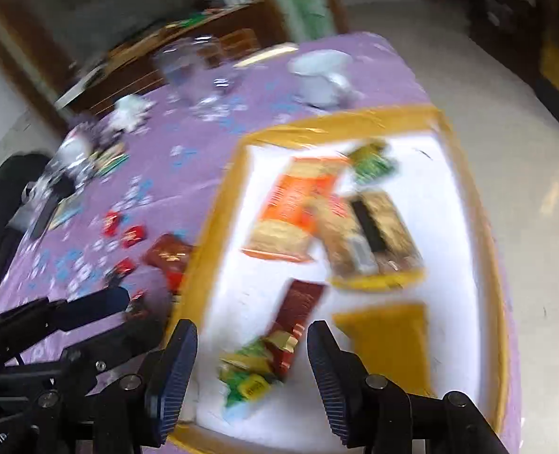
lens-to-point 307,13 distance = 108 cm
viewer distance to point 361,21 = 275 cm
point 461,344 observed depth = 16 cm
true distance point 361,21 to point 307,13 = 239 cm
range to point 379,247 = 20 cm
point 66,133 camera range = 144 cm
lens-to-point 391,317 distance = 18 cm
